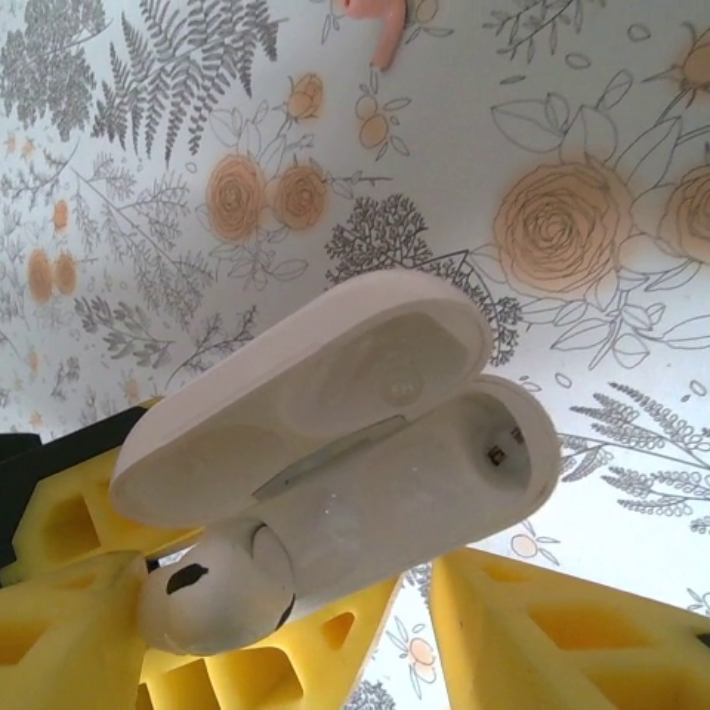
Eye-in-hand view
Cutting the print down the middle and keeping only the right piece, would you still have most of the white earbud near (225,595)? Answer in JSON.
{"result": "no"}

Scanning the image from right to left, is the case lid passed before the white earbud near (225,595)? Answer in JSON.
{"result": "yes"}

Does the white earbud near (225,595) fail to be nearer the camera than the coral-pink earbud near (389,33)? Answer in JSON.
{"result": "no"}

